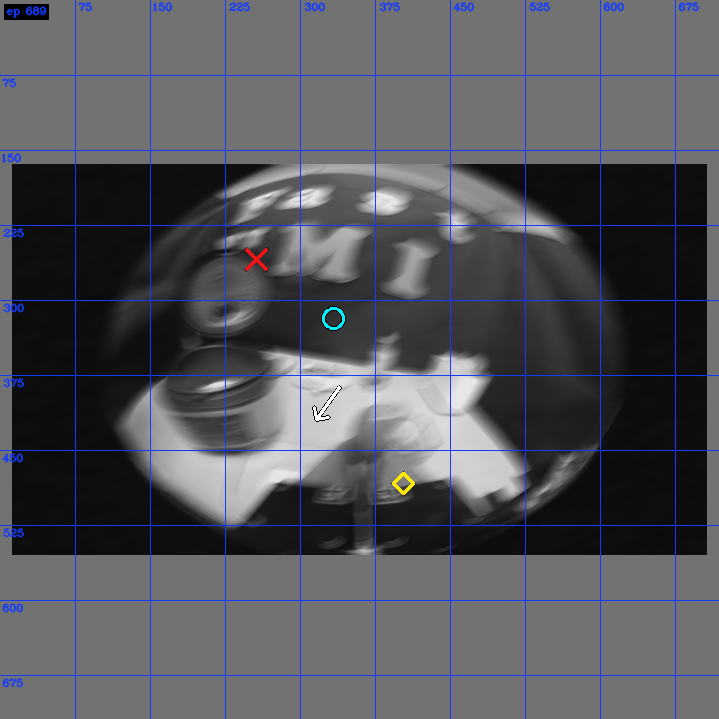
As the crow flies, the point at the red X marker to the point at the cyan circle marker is 50.1 centimeters.
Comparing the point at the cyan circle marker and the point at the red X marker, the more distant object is the point at the cyan circle marker.
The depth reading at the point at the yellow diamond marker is 7.4 centimeters.
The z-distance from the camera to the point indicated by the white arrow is 40.5 centimeters.
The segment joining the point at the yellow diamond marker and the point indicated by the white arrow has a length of 36.7 centimeters.
